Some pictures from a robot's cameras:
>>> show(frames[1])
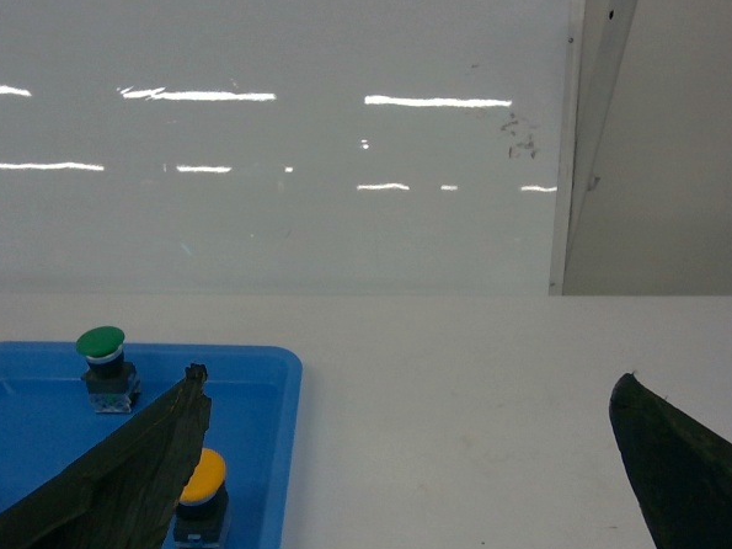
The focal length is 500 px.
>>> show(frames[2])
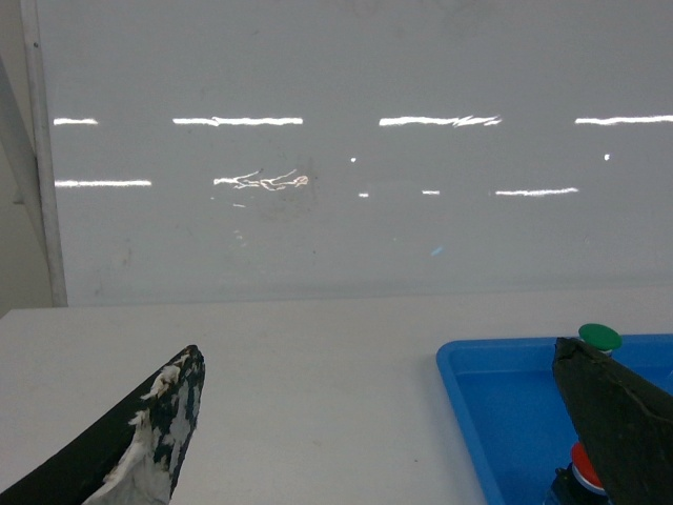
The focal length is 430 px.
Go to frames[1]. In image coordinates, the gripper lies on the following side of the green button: right.
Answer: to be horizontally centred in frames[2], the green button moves left.
